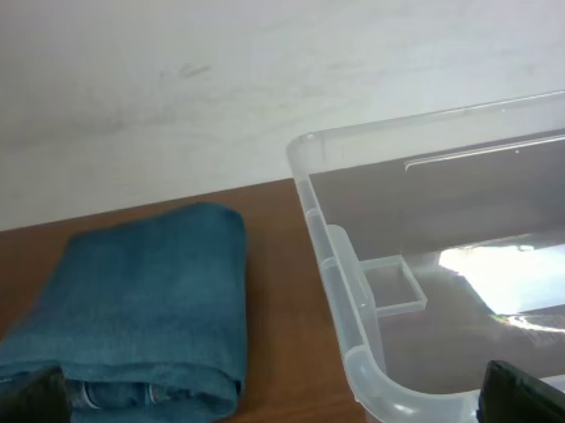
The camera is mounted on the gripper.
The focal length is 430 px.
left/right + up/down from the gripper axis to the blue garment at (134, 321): Aligning the claw with the blue garment at (134, 321) in the gripper's own frame takes 10.7cm to the left and 12.4cm down.
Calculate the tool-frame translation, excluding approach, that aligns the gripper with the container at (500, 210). The alignment correction needed for the container at (500, 210) in the gripper's frame is 20.5cm to the right and 7.9cm down.
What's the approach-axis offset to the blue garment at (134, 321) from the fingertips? Still 18.4cm.
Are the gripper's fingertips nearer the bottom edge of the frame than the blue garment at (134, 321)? Yes.
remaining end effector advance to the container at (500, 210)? Roughly 29.2cm ahead of the tips.
